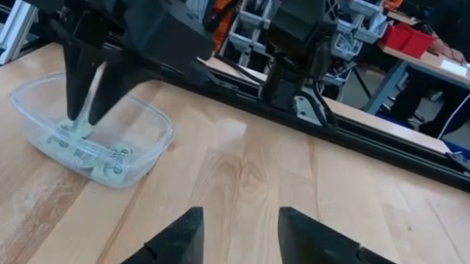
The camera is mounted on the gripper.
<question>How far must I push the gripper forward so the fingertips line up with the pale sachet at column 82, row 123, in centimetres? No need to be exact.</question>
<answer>19 centimetres</answer>
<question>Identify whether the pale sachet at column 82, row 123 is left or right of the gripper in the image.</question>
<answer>left</answer>
